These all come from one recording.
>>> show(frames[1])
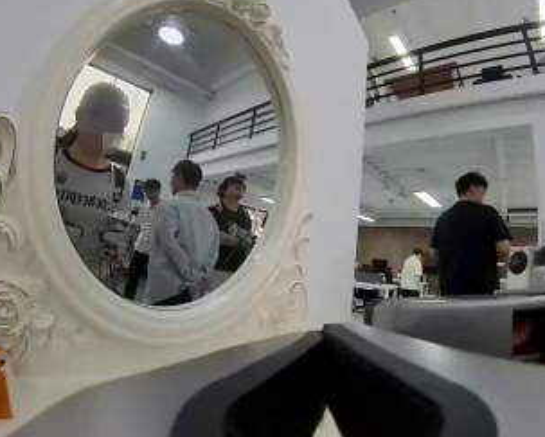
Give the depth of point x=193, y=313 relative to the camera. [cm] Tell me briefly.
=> It's about 46.9 cm away.
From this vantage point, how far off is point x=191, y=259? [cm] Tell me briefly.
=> About 49.4 cm from the camera.
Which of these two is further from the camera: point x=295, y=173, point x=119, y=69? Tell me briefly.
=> point x=295, y=173
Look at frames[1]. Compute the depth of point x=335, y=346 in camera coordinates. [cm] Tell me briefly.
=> 9.8 cm from the camera.
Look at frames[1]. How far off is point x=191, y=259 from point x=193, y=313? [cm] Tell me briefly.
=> roughly 9.7 cm
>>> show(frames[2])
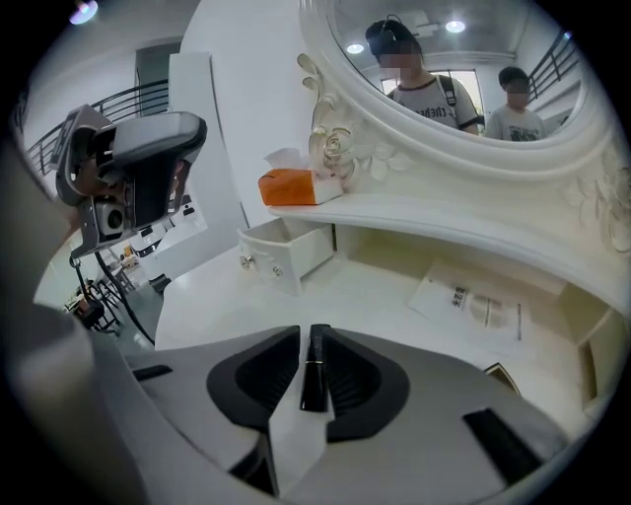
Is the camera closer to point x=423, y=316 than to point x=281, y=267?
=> yes
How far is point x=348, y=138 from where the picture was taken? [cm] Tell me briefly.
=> Looks like 22.5 cm.
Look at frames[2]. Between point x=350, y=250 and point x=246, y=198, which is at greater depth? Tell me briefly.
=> That would be point x=246, y=198.
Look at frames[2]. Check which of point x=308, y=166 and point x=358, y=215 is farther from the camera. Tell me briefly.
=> Probably point x=308, y=166.
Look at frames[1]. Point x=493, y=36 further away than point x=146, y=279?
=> yes
